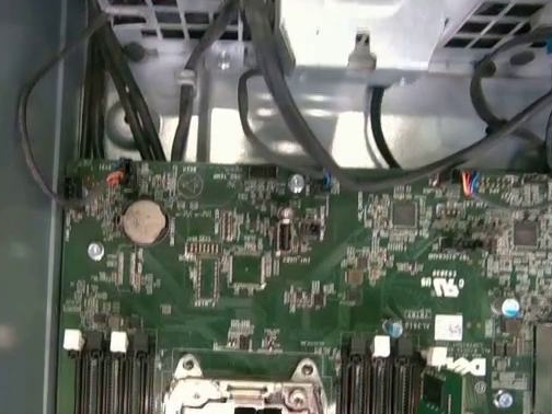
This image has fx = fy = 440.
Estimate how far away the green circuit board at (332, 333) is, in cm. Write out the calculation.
Real span ≈ 22.4 cm
Edges: (61, 328), (535, 337)
Span in the image = sqrt((535 - 61)^2 + (337 - 328)^2) = 474 px
Depth = focal length * real span / span in the image = 440 * 22.4 / 474 = 20.8 cm
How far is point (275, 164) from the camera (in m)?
0.207
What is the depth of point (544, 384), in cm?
19.5
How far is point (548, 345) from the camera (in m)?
0.195
